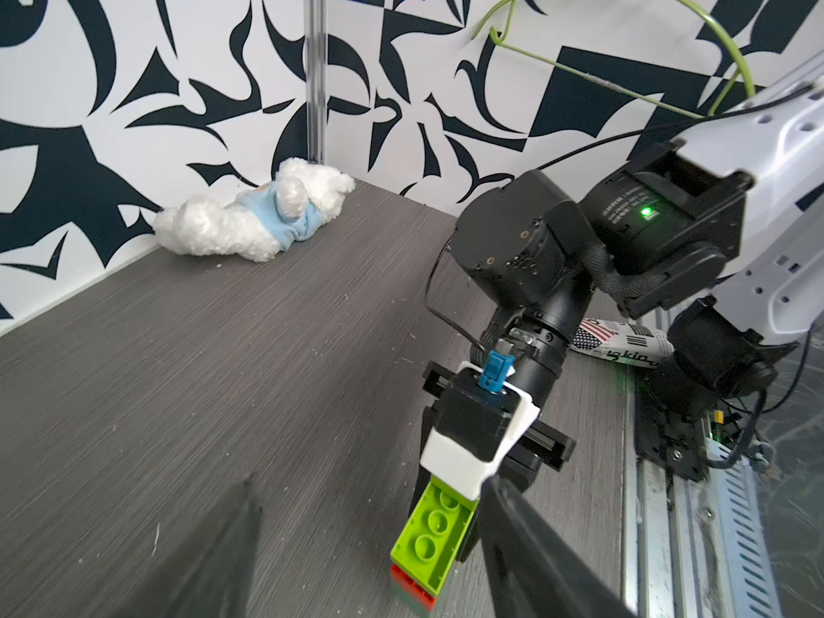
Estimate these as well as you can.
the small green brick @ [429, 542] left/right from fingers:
Right by 4.0cm
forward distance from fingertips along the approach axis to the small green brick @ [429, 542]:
6.6cm
